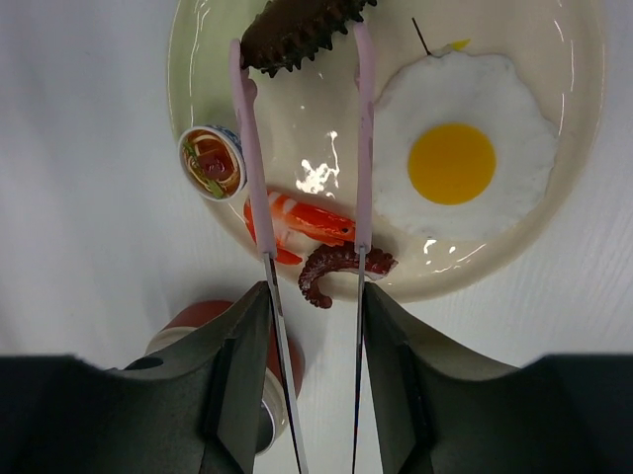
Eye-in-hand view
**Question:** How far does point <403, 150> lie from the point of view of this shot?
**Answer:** 0.188 m

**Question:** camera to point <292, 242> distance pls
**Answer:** 0.235 m

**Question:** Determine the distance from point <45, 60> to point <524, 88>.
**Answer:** 0.276 m

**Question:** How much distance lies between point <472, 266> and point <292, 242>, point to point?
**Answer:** 0.103 m

